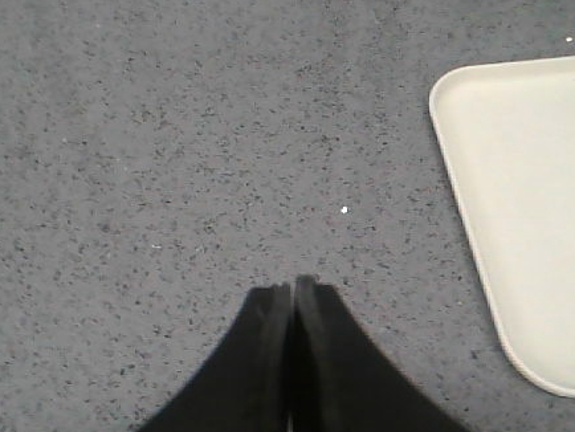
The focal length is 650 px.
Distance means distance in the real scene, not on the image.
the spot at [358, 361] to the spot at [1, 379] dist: 12 in
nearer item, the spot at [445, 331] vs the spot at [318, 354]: the spot at [318, 354]
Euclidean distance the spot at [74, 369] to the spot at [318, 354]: 11 in
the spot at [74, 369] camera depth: 14 in
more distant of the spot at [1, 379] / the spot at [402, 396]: the spot at [1, 379]
